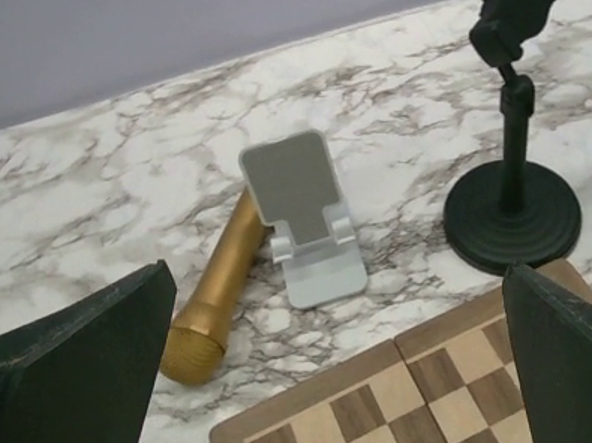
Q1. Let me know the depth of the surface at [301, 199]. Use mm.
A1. ~450 millimeters

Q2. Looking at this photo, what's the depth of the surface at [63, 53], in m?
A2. ~0.669 meters

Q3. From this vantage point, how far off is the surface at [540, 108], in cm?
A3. ~54.1 centimeters

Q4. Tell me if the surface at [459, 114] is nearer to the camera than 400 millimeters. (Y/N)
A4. N

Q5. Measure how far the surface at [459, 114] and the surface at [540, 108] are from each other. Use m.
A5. ~0.078 meters

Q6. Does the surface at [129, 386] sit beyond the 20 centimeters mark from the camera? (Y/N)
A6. N

